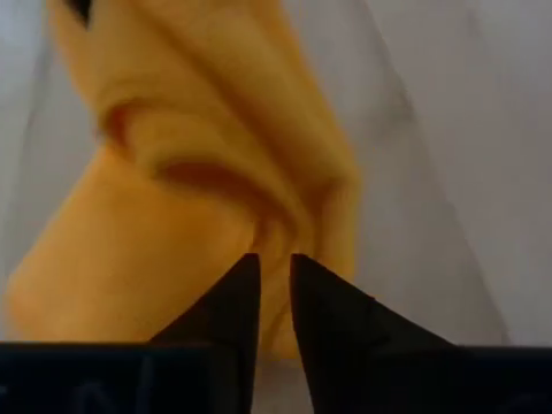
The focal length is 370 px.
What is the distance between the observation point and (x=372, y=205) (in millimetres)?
146

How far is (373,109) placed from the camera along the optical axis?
6.57 inches

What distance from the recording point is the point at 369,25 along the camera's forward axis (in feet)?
0.627

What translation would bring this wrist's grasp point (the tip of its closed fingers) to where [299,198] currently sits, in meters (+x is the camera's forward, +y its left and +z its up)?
(0.011, -0.006, 0.023)

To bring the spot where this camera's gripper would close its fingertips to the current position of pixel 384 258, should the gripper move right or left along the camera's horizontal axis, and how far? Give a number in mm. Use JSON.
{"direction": "right", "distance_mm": 37}

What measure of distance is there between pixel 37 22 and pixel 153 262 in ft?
0.659

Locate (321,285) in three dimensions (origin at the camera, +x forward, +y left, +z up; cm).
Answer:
(8.3, -1.0, -1.7)

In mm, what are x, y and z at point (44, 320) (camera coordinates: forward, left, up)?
(114, 75, -37)

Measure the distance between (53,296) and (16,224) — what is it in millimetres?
61

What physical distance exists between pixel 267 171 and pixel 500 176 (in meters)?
0.094

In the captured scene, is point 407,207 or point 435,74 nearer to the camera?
point 407,207

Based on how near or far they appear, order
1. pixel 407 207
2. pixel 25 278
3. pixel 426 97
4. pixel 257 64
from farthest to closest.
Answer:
1. pixel 426 97
2. pixel 407 207
3. pixel 25 278
4. pixel 257 64

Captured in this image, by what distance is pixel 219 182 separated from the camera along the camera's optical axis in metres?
0.115

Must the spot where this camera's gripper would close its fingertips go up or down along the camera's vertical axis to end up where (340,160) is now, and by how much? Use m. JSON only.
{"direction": "up", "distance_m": 0.035}

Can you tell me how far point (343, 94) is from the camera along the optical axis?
172 mm

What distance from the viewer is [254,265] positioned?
0.096 meters

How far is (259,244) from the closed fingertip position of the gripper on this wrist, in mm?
16

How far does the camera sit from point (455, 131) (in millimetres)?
158

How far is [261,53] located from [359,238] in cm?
7.5

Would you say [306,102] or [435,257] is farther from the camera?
[435,257]

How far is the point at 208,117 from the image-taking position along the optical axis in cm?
10.4

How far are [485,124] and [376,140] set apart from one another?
0.145 feet

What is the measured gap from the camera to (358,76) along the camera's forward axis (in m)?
0.176

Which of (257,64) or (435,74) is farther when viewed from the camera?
(435,74)

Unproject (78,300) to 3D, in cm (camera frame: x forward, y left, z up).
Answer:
(11.5, 6.4, -3.0)

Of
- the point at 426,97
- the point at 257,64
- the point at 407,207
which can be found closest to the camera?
the point at 257,64

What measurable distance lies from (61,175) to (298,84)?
12.2cm
